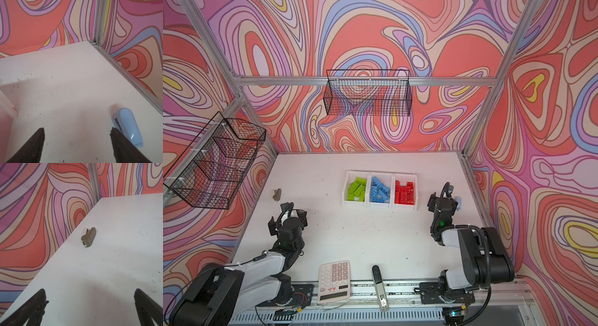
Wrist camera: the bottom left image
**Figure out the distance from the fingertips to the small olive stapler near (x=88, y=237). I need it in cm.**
The small olive stapler near (x=88, y=237) is located 18.3 cm from the end effector's fingertips.

